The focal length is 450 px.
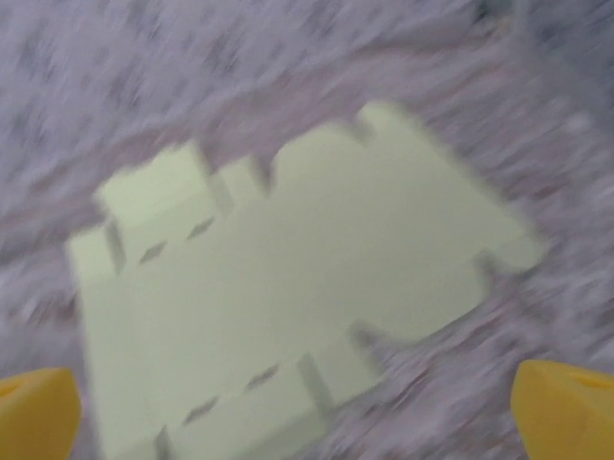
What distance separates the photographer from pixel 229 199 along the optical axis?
1.303ft

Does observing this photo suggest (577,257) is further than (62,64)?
No

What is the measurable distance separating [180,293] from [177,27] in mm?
275

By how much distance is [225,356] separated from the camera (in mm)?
310

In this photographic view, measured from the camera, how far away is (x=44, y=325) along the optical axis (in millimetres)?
359

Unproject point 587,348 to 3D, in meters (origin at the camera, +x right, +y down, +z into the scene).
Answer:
(0.162, 0.069, 0.265)

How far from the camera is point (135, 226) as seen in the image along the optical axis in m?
0.40

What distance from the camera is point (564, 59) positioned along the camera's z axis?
1.453ft

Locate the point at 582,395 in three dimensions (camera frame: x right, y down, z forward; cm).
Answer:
(4.6, 2.8, 7.6)

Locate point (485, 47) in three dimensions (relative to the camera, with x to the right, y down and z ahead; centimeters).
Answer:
(17.8, -18.3, 44.4)

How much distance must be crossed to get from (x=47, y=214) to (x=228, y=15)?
0.900 feet

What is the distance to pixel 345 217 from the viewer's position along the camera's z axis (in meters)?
0.36

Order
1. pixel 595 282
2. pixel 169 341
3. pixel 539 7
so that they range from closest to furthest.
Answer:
pixel 595 282, pixel 169 341, pixel 539 7

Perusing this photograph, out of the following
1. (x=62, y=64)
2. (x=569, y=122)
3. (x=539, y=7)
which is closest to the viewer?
(x=569, y=122)

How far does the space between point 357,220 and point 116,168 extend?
10.61 inches

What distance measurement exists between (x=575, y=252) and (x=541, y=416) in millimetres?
251

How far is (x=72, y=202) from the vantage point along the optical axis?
443 millimetres

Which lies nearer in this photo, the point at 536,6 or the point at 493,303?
the point at 493,303

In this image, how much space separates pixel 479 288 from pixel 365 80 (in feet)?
0.83

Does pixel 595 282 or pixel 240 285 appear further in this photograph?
pixel 240 285

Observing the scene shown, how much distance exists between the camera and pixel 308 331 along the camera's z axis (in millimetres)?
308

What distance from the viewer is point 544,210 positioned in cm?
32.3

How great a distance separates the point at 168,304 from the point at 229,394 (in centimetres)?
9.2
